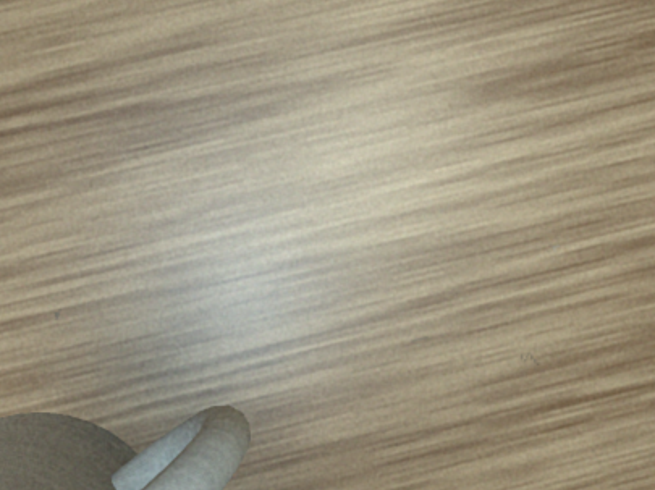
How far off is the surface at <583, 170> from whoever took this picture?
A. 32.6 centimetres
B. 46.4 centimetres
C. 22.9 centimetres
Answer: C
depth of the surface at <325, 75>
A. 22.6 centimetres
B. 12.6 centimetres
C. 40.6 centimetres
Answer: A
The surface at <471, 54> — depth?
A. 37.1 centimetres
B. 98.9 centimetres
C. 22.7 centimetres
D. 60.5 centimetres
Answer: C
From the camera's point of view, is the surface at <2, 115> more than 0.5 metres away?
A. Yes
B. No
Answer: B
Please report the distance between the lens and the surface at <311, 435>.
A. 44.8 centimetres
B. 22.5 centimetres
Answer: B
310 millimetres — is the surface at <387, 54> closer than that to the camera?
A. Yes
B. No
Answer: A
